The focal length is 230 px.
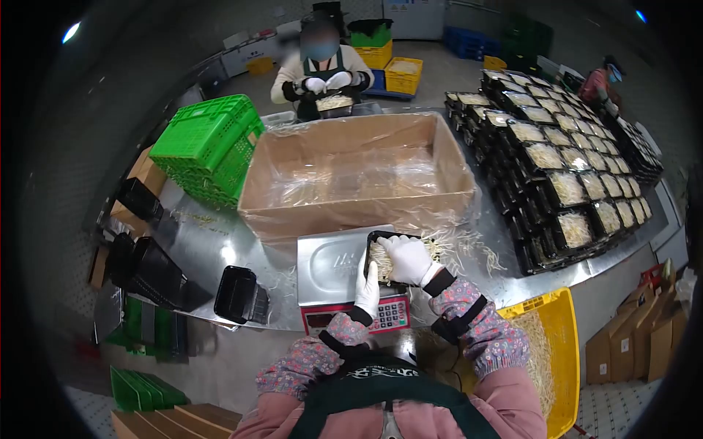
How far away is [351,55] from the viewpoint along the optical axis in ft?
3.227

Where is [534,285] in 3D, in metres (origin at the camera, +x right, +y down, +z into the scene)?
(0.616, 0.242, 0.593)

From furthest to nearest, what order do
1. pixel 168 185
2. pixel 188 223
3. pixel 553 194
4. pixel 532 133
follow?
pixel 168 185 > pixel 188 223 > pixel 532 133 > pixel 553 194

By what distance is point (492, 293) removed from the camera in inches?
24.17

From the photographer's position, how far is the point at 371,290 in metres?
0.437

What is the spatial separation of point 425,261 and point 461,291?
0.313ft

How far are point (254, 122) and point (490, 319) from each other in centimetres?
97.2

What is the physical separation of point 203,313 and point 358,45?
2.799 metres

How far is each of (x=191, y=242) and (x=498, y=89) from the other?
1.608 metres

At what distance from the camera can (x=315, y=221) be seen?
0.664 meters

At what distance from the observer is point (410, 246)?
1.479ft

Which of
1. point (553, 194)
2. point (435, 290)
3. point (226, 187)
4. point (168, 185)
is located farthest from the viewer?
point (168, 185)

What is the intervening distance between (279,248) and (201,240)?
15.83 inches

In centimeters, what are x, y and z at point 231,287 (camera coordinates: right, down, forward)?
(-43.1, 23.6, 64.2)

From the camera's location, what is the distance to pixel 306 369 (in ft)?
1.069

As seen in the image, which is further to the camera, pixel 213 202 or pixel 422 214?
pixel 213 202

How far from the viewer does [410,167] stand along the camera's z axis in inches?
35.43

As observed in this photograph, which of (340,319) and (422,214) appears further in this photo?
(422,214)

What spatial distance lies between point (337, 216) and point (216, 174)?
1.577 ft

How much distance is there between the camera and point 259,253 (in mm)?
759

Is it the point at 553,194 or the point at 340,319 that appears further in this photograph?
the point at 553,194

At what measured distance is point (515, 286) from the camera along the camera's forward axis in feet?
2.012

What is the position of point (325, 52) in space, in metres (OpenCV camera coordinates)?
(-0.169, -0.805, 0.879)
